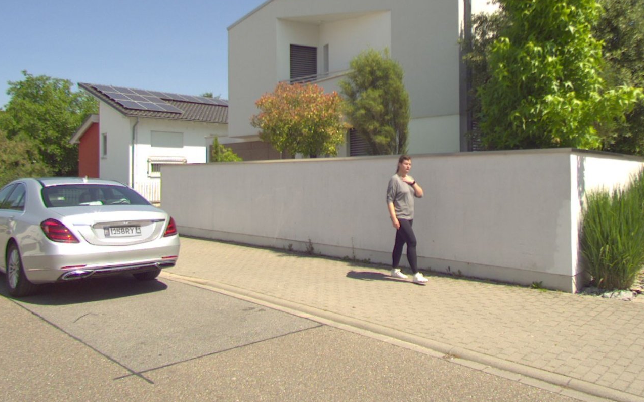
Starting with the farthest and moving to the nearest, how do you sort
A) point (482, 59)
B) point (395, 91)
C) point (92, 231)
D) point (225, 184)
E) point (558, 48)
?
1. point (225, 184)
2. point (482, 59)
3. point (395, 91)
4. point (558, 48)
5. point (92, 231)

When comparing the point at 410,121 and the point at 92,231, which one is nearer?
the point at 92,231

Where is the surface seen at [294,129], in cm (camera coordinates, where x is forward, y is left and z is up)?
(1176, 64, 165)

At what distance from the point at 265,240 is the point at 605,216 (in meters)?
6.37

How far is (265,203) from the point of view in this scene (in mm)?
10436

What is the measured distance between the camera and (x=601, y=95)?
6.50 m

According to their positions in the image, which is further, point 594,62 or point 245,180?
point 245,180

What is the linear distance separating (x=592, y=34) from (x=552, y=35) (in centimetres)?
49

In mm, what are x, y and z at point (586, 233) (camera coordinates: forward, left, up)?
(6466, -3403, -401)

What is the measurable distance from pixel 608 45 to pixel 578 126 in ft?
4.12

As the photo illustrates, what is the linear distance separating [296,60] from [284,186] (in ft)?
27.4

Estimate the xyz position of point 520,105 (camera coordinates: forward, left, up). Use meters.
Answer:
(6.88, -2.76, 1.29)

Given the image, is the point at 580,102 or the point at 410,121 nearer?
the point at 580,102

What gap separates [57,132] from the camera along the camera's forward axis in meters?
42.0

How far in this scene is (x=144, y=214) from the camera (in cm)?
614

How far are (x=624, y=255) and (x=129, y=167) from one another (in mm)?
22333

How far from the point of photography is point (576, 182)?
20.1 feet

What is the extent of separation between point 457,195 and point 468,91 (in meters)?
5.47

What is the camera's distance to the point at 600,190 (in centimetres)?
674

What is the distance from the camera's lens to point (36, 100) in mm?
43496

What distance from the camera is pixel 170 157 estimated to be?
25.7 metres

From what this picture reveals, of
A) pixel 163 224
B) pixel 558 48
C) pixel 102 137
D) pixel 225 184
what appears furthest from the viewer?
pixel 102 137

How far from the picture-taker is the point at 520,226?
21.8ft
